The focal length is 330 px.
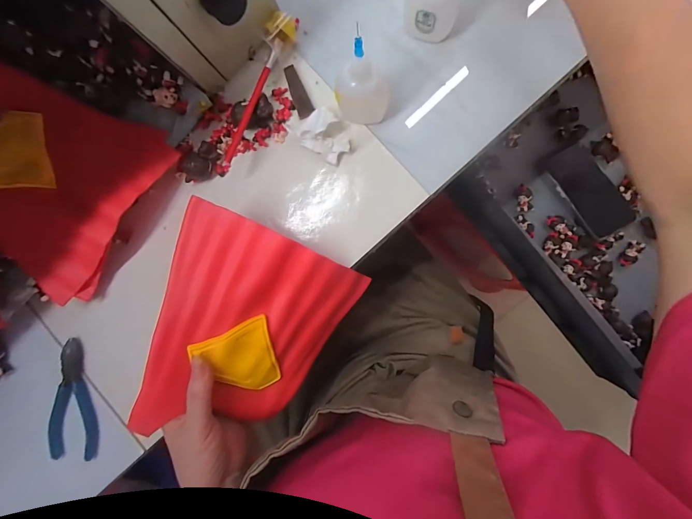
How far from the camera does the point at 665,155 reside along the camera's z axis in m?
0.213

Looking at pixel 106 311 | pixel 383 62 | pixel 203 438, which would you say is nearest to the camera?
pixel 203 438

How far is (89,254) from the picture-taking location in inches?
12.27

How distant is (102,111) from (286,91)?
18.8 centimetres

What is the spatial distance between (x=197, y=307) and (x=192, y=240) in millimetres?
58

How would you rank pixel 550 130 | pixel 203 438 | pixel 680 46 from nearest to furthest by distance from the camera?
pixel 680 46 < pixel 203 438 < pixel 550 130

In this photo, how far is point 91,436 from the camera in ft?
1.168

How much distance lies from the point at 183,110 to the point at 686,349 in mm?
414

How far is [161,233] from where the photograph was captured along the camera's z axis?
0.346 m

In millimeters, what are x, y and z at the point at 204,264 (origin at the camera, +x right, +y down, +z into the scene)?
(-119, 5, 279)

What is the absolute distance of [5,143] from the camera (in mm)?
299

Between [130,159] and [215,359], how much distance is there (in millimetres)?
225

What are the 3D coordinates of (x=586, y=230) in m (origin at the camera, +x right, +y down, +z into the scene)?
(0.399, -0.048, 0.547)

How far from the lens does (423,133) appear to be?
312 mm

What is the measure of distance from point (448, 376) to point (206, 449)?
21.0 cm

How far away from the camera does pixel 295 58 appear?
31.9 cm

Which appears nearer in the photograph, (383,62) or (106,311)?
(383,62)

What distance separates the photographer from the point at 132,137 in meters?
0.346

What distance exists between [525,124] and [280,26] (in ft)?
1.506

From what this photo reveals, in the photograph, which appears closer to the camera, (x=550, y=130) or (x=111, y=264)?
(x=111, y=264)

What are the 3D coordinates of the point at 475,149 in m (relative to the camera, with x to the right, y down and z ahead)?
(0.121, -0.102, 0.309)

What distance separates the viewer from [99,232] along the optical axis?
11.84 inches

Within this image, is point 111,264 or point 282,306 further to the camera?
point 111,264
